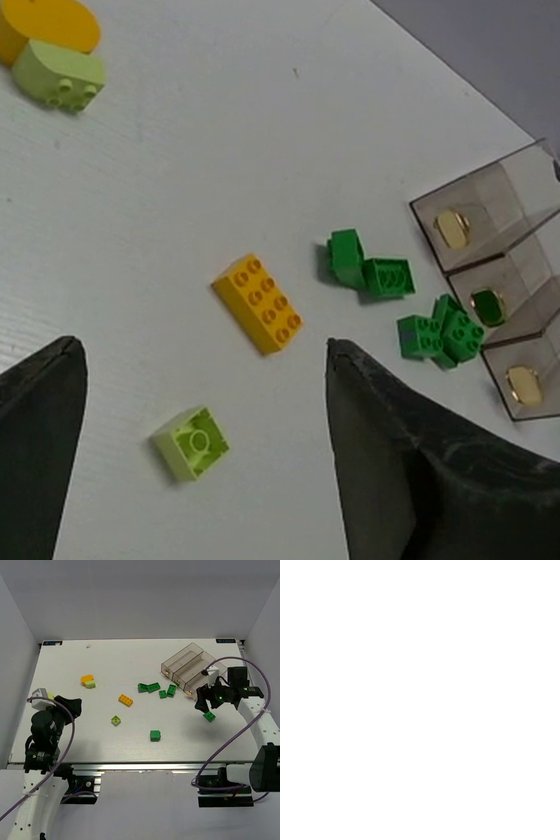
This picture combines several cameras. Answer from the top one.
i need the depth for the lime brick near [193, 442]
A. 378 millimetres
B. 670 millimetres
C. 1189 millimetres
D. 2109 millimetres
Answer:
A
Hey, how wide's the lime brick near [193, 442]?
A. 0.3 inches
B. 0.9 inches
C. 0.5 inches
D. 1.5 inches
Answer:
D
